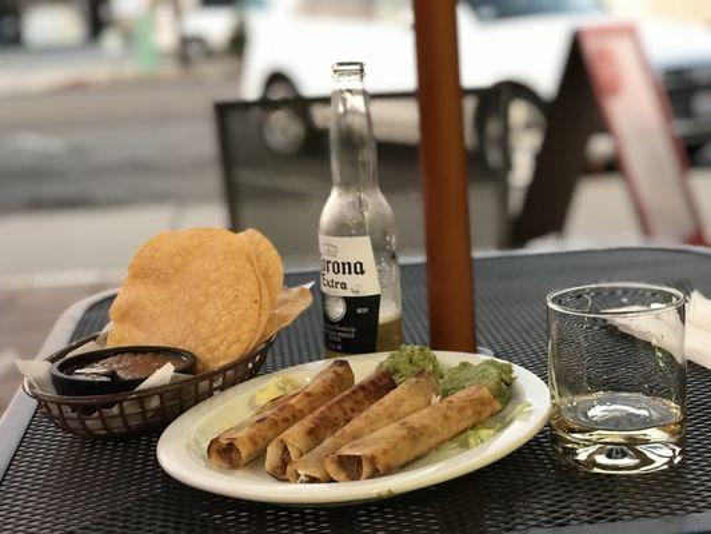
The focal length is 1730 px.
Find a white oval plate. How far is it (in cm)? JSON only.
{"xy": [264, 487], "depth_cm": 111.9}
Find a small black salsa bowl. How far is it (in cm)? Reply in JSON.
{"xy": [110, 378], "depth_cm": 122.8}
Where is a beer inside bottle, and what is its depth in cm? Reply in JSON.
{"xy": [356, 231], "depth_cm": 135.3}
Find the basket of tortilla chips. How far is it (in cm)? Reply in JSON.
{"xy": [188, 317], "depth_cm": 132.2}
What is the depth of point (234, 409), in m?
1.26
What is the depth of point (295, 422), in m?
1.18
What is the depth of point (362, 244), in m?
1.29
